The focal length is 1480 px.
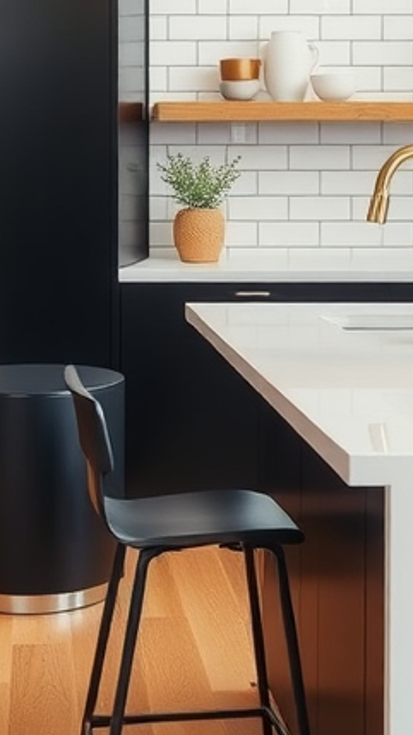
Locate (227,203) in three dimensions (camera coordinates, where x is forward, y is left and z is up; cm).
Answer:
(538, -8, 60)

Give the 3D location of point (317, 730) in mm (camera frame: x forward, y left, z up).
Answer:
(2820, -203, -662)

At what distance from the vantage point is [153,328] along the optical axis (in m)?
4.89

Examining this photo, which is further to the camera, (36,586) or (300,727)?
(36,586)

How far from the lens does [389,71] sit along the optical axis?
5.34 m

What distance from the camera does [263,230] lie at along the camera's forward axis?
540 cm

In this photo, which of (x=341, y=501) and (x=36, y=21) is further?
(x=36, y=21)

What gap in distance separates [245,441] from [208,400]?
0.19m

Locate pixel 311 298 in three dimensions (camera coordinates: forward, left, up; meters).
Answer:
(4.83, -0.34, 0.22)

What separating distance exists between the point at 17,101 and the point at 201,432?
1.25m

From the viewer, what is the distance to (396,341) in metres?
3.08

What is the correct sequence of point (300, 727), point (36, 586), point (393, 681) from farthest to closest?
1. point (36, 586)
2. point (300, 727)
3. point (393, 681)

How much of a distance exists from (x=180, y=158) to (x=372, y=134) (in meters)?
0.70

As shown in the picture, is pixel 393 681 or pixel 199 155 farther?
pixel 199 155

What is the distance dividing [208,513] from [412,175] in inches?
118

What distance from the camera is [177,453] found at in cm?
493

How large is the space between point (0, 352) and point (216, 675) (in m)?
1.74

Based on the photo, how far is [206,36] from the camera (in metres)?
5.31

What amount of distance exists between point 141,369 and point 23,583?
1096 millimetres

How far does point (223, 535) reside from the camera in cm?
247

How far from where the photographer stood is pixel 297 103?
5.03 metres

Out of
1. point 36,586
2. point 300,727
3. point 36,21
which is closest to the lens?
point 300,727

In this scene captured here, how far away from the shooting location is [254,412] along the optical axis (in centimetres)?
493
